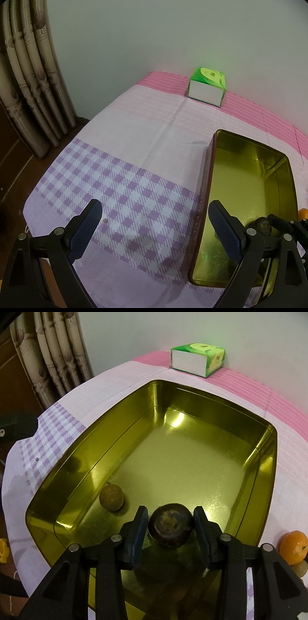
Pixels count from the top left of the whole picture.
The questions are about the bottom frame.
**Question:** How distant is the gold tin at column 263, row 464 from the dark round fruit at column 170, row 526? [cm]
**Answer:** It comes to 11.9 cm.

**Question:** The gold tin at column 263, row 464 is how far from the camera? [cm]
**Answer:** The depth is 13.7 cm.

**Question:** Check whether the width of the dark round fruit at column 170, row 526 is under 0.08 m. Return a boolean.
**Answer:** True

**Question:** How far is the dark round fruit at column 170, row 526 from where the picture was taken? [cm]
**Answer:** Close to 10.2 cm.

